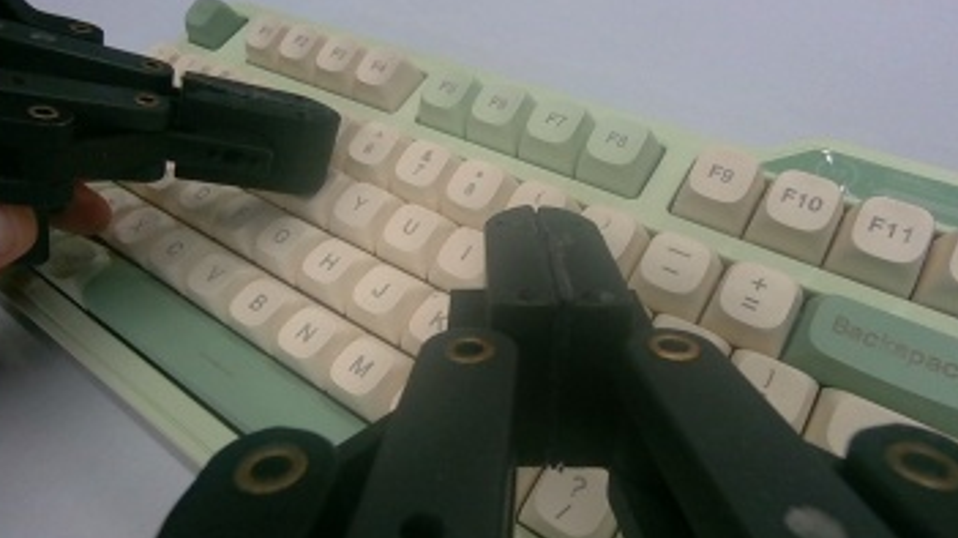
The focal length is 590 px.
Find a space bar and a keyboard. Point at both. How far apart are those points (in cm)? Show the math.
Space bar: at (236, 378), depth ~ 14.6 cm
Keyboard: at (866, 269), depth ~ 12.9 cm
Difference across the image ~ 14.8 cm
Depth difference = 14.6 - 12.9 = 1.7 cm
Total distance = sqrt(difference across the image**2 + depth difference**2) = sqrt(14.8**2 + 1.7**2) = 14.9 cm
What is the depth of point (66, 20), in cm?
15.3
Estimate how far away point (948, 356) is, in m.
0.114
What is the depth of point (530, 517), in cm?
11.7
